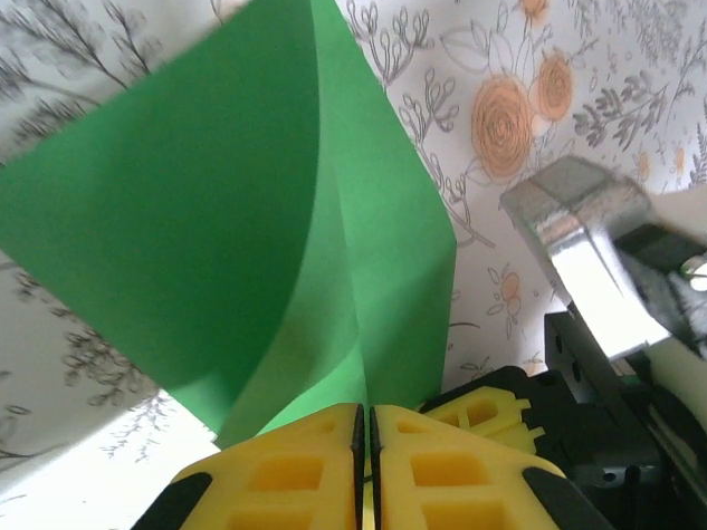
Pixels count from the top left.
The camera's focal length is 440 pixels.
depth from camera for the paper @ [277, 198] 11 centimeters
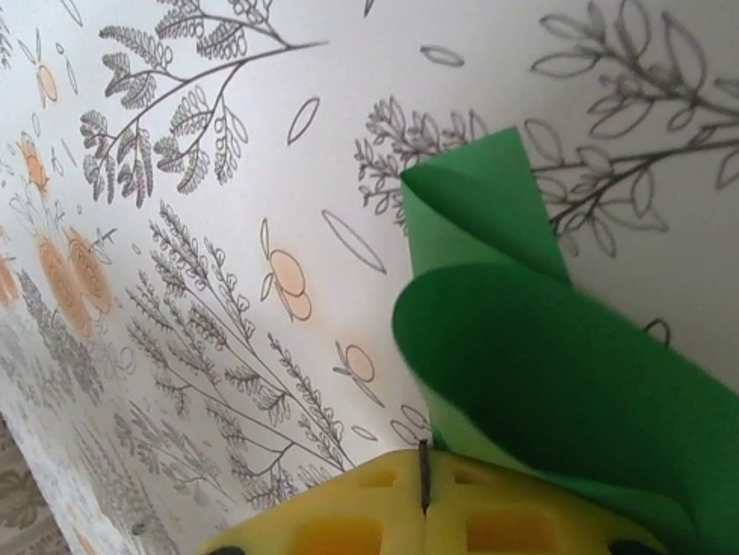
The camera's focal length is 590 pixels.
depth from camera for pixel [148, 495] 27 centimeters
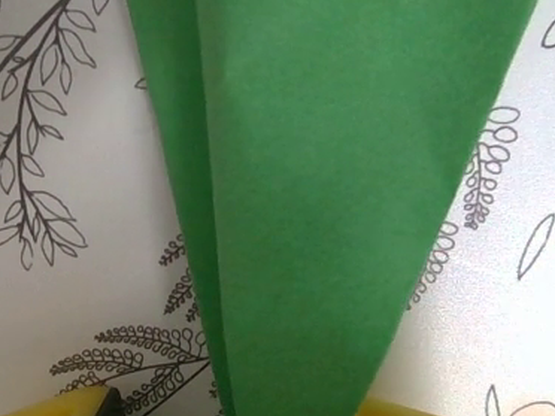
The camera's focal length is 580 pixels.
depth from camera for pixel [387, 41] 8 centimeters
